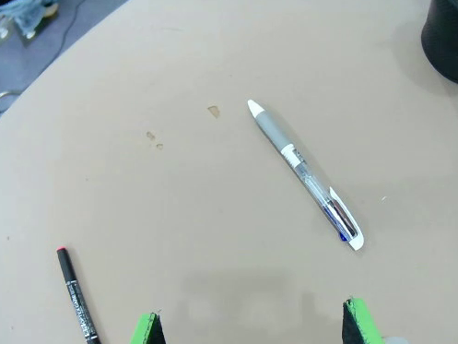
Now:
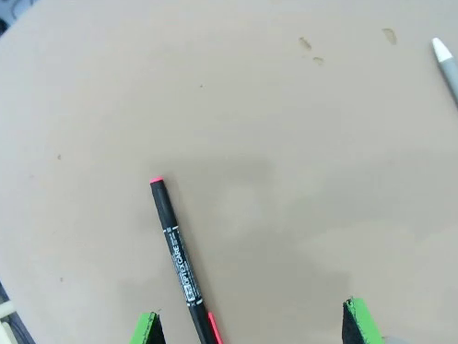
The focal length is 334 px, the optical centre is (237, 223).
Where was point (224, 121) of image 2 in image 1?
[101, 202]
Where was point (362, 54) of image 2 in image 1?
[192, 132]
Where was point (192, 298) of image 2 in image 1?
[87, 334]
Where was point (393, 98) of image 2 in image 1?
[218, 159]
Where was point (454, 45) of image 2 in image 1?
[273, 100]
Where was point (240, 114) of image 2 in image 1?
[111, 195]
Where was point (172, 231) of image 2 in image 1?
[71, 284]
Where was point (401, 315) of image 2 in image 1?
[259, 343]
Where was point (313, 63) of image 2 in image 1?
[157, 148]
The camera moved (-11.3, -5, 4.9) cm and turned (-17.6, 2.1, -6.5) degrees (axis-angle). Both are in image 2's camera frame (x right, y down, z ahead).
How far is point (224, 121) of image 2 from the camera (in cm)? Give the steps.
Same point in image 1: (101, 202)
Lens distortion: too large to triangulate
Depth by eye: about 20.1 cm
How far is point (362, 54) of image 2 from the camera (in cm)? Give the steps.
Same point in image 1: (192, 132)
Lens distortion: too large to triangulate
Depth by eye: about 18.3 cm
